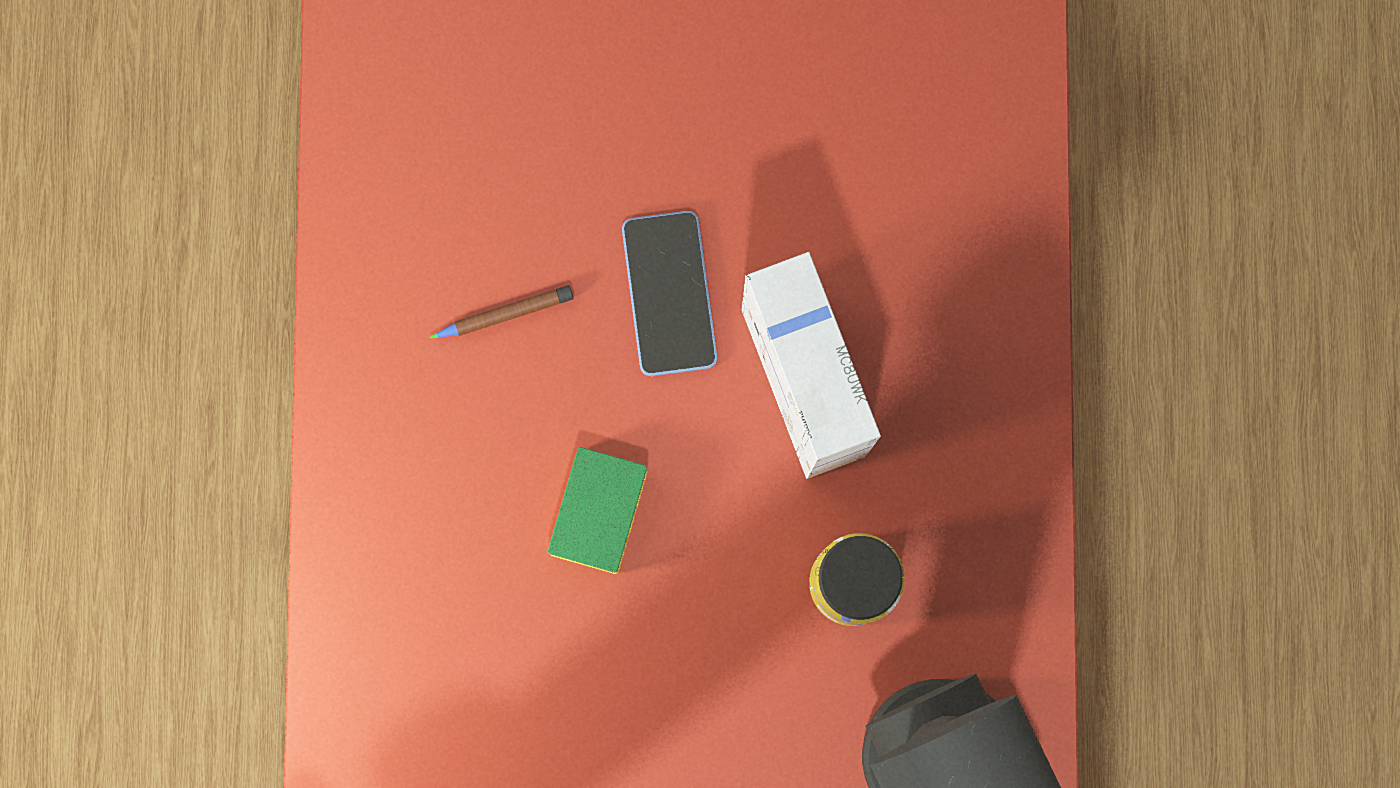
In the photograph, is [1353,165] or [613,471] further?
[1353,165]

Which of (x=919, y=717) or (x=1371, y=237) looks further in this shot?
(x=1371, y=237)

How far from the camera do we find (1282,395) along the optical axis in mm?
2981

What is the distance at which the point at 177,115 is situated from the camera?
3.020 meters

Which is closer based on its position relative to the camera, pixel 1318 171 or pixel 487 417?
pixel 487 417

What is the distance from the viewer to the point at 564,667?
2.194 m

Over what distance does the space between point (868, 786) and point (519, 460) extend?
1.406 feet

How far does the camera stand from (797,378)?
2.027m

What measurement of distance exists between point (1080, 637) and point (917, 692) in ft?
2.739

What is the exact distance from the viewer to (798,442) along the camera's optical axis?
7.045 ft

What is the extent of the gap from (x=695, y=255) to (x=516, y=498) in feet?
0.901

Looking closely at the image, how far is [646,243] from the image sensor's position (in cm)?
223.0

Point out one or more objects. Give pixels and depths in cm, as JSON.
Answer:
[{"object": "marker", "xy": [507, 312], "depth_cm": 221.7}, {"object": "sponge", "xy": [598, 510], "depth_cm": 217.7}]

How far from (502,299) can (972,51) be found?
491 millimetres

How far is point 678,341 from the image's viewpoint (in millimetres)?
2220

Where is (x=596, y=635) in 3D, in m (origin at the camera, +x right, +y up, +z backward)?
(-0.093, -0.217, -2.197)

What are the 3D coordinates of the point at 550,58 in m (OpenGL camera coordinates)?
(-0.138, 0.310, -2.258)

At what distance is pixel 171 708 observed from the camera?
9.633 ft
